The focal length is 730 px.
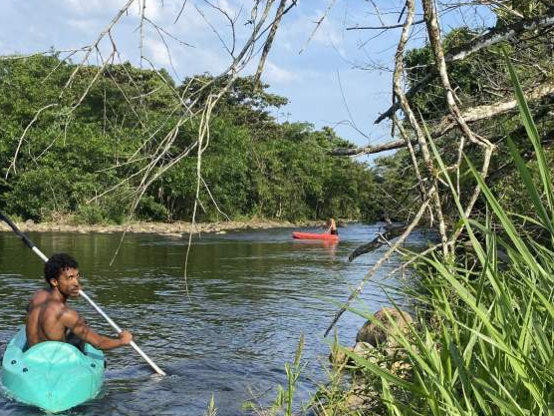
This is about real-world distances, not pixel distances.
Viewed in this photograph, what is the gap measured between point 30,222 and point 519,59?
34754 mm

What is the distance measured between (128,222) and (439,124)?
1515 mm

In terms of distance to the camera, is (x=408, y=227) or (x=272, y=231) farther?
(x=272, y=231)

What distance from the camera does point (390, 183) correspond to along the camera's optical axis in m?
5.05

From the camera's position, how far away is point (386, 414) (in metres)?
3.22

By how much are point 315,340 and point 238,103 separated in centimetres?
579

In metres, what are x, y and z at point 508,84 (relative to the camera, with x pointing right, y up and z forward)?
(1.54, 0.82, 5.06)

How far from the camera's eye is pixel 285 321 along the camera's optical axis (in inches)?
466

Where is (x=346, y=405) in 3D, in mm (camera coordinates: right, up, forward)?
(302, -864, 3178)

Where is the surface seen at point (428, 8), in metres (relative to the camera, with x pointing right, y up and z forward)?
(0.57, 0.75, 2.86)

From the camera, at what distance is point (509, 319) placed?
2.04 metres

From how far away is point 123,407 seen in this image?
22.2ft

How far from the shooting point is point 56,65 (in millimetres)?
2753

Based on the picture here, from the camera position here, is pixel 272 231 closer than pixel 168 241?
No

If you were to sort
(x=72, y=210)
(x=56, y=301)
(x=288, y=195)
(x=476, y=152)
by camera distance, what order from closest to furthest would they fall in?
1. (x=476, y=152)
2. (x=56, y=301)
3. (x=72, y=210)
4. (x=288, y=195)

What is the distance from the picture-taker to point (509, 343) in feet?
6.75

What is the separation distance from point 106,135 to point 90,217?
3345 cm

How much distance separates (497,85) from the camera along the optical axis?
5.14 metres

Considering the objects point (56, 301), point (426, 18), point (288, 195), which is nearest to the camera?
point (426, 18)

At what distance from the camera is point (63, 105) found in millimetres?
2973

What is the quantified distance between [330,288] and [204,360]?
22.3 ft

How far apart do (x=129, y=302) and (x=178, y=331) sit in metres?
2.78
